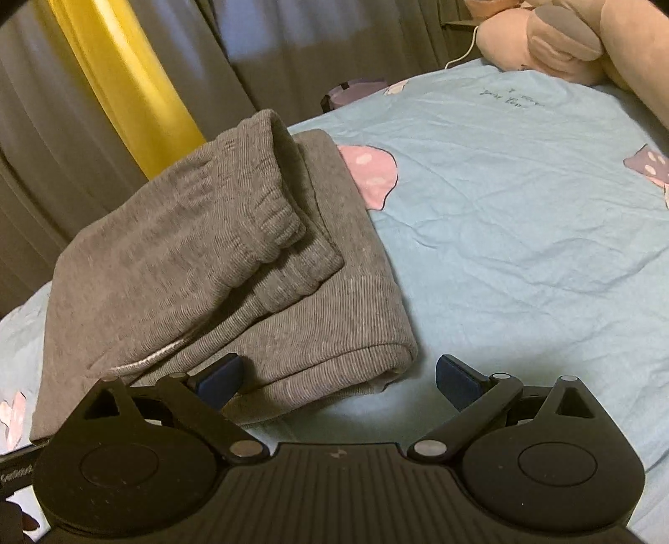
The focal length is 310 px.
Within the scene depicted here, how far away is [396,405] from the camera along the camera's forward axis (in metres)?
0.151

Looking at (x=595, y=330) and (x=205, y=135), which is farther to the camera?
(x=205, y=135)

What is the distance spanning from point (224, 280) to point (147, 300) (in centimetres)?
7.1

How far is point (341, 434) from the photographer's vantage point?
0.495ft

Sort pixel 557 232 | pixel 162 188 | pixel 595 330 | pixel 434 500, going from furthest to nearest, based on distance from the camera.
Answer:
1. pixel 162 188
2. pixel 557 232
3. pixel 595 330
4. pixel 434 500

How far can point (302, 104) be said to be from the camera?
3.361 feet

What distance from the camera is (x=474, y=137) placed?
280mm

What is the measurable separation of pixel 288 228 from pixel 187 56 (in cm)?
104.5

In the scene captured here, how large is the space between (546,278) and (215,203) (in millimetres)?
217

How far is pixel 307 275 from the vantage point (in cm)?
17.5

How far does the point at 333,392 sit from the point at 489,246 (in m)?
0.136

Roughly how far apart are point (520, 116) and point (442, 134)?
11.0cm

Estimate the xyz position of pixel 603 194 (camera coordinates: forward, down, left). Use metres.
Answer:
(0.187, -0.078, -0.219)

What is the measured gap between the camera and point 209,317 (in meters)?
0.166

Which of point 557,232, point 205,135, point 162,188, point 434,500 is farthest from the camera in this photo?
point 205,135

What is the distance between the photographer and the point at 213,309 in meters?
0.162

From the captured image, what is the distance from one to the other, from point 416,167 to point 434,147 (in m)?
0.041

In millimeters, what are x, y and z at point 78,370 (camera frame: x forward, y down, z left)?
(172, 64, 202)

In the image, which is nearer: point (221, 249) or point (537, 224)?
point (221, 249)

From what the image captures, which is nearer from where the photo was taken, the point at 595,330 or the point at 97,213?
the point at 595,330

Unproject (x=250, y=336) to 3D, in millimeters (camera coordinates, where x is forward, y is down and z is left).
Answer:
(171, 28, 51)

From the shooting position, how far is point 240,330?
17.3cm

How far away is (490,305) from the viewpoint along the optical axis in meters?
0.168
